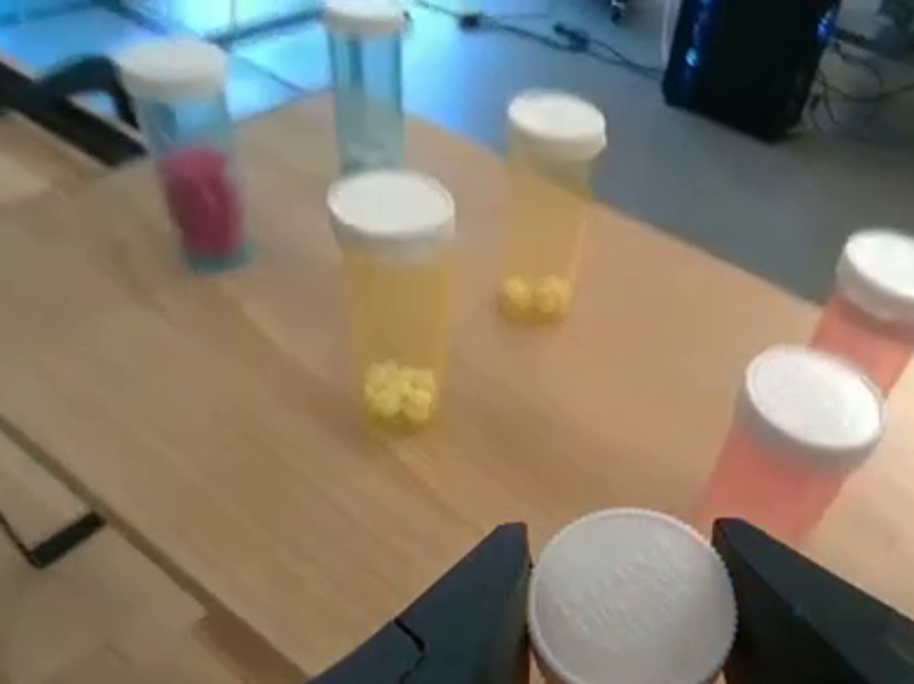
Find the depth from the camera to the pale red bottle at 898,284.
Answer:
Approximately 0.164 m.
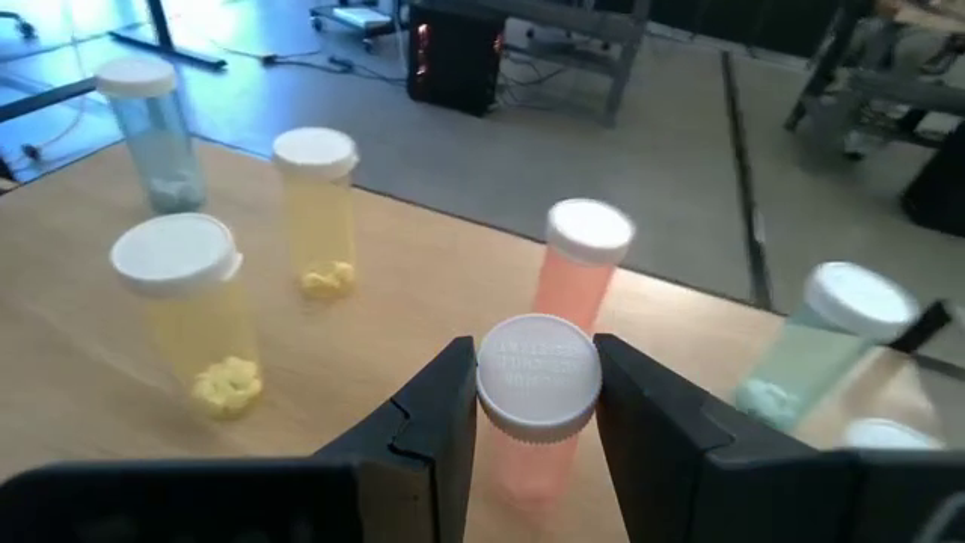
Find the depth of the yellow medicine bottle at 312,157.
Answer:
Approximately 0.158 m.
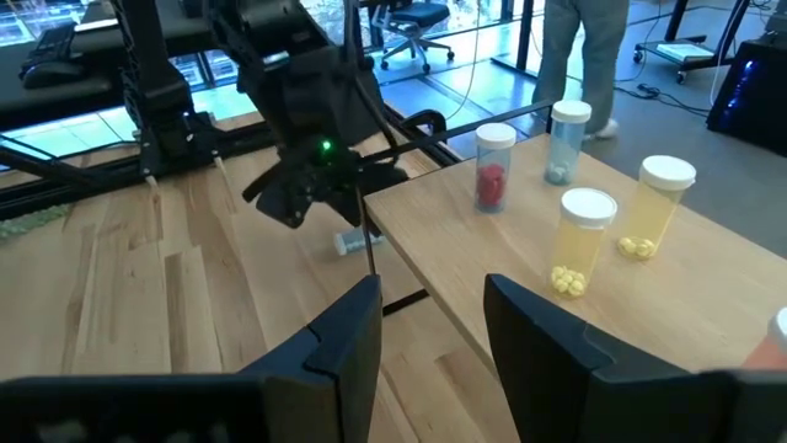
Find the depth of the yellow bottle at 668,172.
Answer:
Approximately 0.219 m.
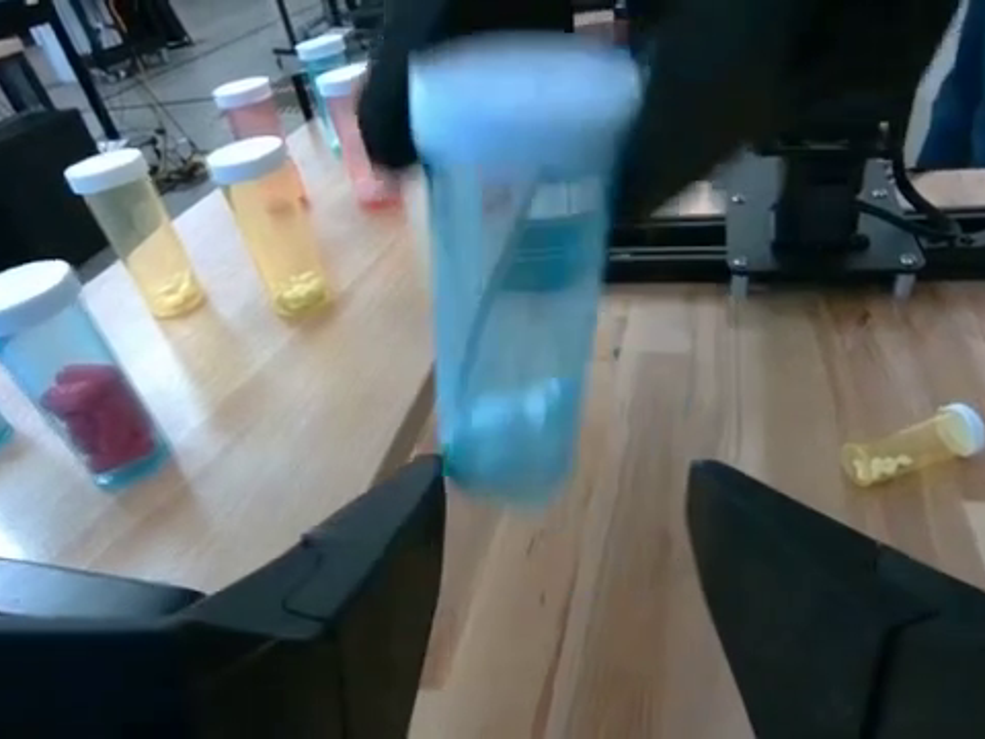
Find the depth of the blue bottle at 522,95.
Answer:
Approximately 0.079 m.
